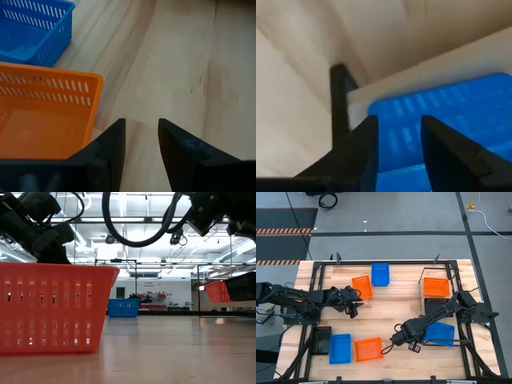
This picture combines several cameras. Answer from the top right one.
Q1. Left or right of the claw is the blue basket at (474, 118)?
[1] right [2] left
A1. 1

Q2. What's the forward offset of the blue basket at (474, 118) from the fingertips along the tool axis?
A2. 0.013 metres

